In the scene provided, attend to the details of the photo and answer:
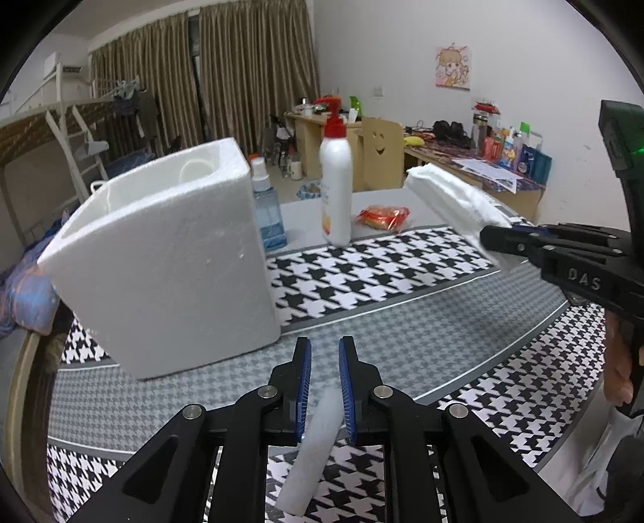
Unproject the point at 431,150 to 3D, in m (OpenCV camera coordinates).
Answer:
(0.452, -0.549, 0.875)

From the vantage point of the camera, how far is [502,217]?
144mm

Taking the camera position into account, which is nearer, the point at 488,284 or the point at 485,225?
the point at 485,225

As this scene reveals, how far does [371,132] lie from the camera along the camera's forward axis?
1054 mm

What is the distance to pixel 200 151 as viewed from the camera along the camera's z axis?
0.733 feet

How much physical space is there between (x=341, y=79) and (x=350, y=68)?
0.283 metres

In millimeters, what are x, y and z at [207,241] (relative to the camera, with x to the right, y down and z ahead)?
(-70, -23, 136)

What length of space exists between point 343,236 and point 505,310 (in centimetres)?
23.4

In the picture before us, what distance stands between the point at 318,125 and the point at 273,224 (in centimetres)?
230.2

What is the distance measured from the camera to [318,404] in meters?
0.184

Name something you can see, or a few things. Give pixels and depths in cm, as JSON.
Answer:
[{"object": "white foam strip", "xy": [311, 443], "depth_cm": 15.9}]

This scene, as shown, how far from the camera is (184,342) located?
17.9 centimetres

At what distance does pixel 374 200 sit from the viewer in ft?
1.505

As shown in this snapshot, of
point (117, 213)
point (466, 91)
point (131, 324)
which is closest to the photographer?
point (117, 213)

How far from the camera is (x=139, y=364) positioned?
17.2cm

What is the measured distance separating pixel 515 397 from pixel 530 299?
0.161 m

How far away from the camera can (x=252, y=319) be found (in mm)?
194

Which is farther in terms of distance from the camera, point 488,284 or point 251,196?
point 488,284
